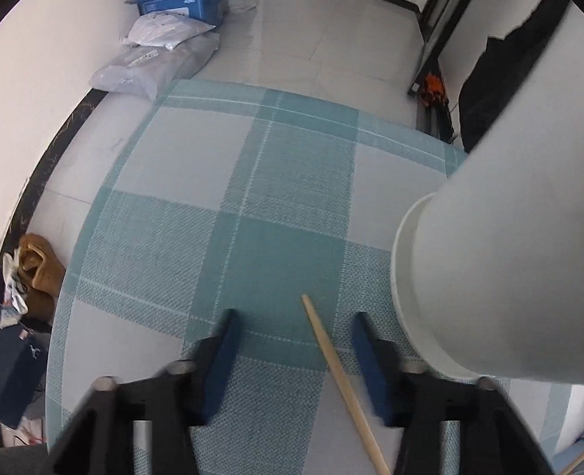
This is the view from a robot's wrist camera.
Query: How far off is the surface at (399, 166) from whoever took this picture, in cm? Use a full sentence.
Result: The surface at (399, 166) lies at roughly 16.0 centimeters from the camera.
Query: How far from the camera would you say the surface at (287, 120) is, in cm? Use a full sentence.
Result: The distance between the lens and the surface at (287, 120) is 16.2 centimeters.
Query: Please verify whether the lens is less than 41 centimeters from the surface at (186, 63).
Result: no
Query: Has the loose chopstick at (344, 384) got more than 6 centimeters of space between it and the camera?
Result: yes
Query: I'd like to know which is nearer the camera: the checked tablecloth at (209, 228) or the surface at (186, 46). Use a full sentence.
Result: The nearer to the camera, of the checked tablecloth at (209, 228) and the surface at (186, 46), is the checked tablecloth at (209, 228).
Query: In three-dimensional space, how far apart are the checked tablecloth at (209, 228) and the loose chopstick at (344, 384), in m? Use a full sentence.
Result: The 3D distance between the checked tablecloth at (209, 228) and the loose chopstick at (344, 384) comes to 0.102 meters.
